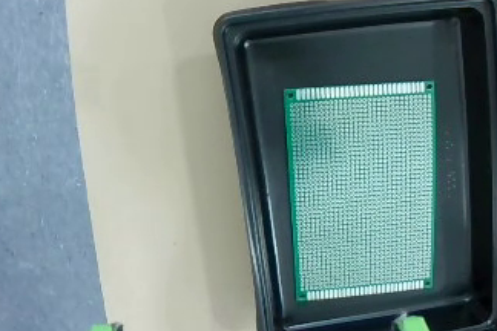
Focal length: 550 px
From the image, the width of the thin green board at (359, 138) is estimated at 8.0 cm.
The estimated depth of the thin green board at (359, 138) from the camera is 28.4 cm.
